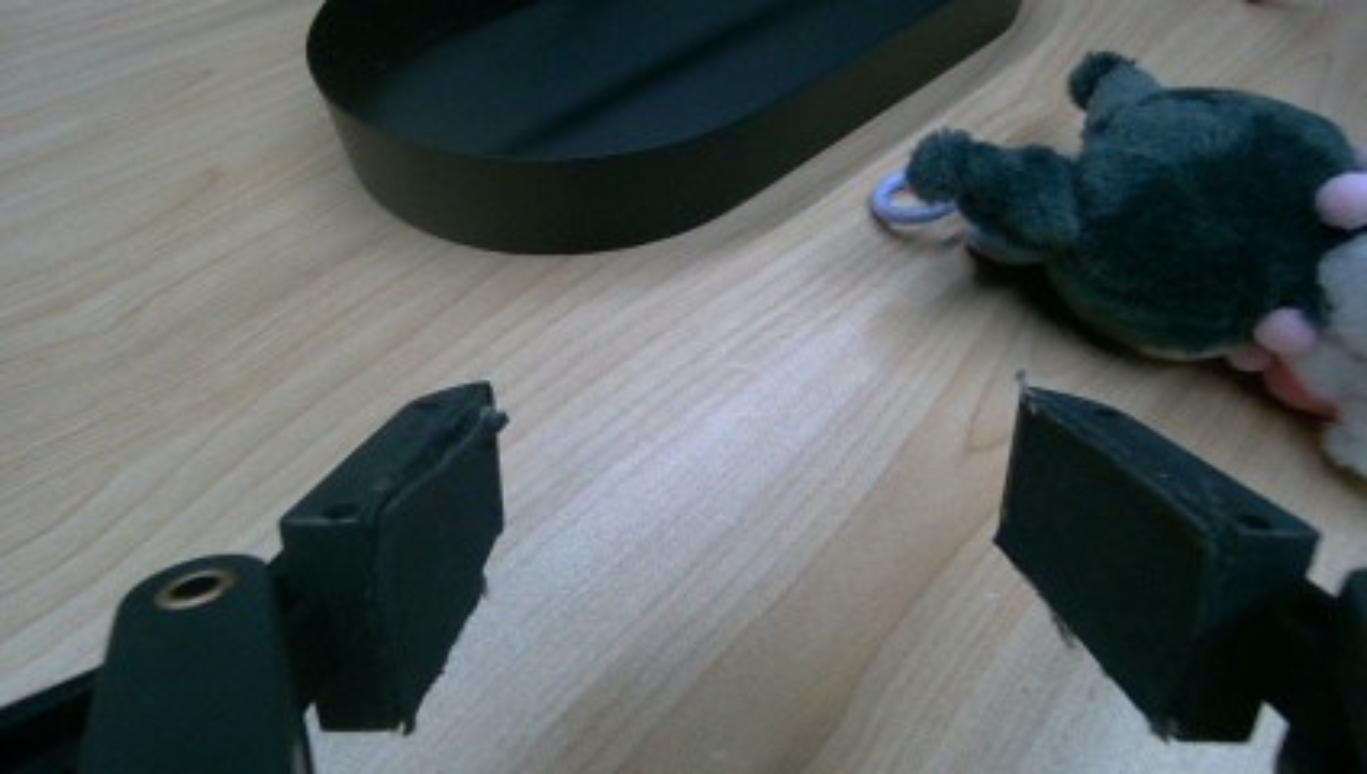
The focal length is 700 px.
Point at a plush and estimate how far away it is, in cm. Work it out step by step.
Position in the image: (1188, 227)
Edges: (1118, 339), (1250, 95)
Span in the image = √((1250 − 1118)² + (339 − 95)²) = 277 px
True span ≈ 5.9 cm
Depth = focal length × true span / span in the image = 700 × 5.9 / 277 = 14.9 cm
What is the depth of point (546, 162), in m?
0.174
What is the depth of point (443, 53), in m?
0.254
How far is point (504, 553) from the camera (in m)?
0.141
